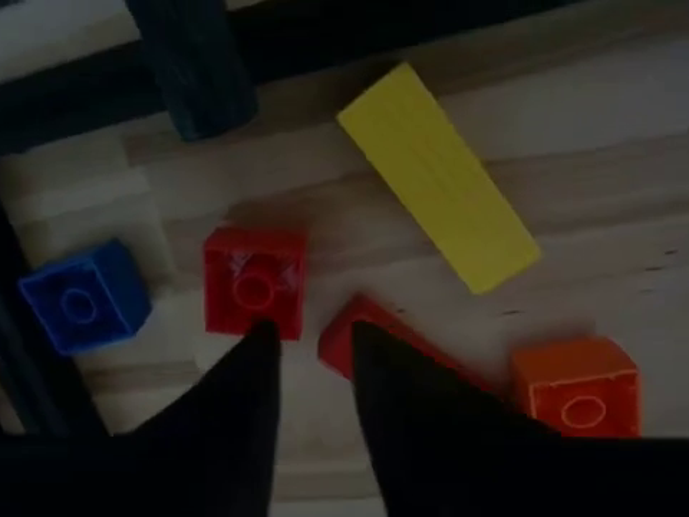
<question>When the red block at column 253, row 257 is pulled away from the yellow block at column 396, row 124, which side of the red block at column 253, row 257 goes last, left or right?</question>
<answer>right</answer>
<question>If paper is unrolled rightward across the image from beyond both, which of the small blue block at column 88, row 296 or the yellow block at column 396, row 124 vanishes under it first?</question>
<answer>the small blue block</answer>
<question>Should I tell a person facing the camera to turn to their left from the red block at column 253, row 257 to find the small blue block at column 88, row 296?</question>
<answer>no</answer>
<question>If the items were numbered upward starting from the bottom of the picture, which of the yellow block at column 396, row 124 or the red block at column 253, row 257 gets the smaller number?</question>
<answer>the red block</answer>
